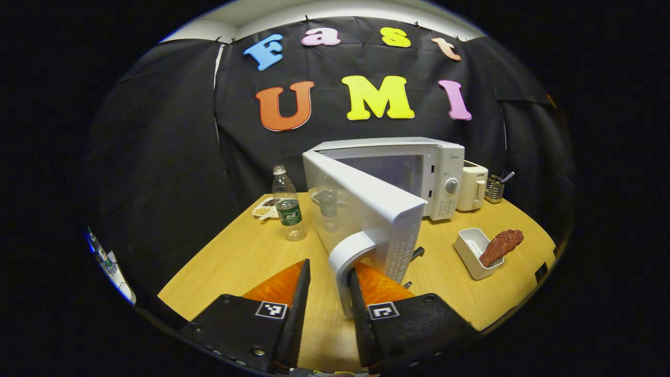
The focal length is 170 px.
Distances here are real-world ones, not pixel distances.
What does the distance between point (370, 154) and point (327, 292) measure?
1.084 feet

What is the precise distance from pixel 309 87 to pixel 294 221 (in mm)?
692

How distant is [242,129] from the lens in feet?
2.276

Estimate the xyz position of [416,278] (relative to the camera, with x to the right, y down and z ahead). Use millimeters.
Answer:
(153, 185, 244)

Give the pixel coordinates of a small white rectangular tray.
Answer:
(471, 251)

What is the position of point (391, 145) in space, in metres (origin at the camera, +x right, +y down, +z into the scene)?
(0.128, -0.115, 0.347)

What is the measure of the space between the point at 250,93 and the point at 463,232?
1.049m

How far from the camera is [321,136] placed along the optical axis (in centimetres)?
72.8

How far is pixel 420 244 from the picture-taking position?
33.4cm

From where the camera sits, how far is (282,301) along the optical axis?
7.3cm

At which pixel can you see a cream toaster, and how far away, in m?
(471, 188), 0.380 m

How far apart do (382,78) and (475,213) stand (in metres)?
0.784

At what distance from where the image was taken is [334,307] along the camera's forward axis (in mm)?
212

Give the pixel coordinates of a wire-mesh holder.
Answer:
[494,188]

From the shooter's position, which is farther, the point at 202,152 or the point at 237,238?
the point at 202,152

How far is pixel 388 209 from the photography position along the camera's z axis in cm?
10.3

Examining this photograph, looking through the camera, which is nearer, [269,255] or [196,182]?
[269,255]

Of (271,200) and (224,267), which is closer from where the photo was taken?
(224,267)

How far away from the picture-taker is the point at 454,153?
31.1 centimetres

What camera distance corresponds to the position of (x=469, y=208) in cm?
40.6
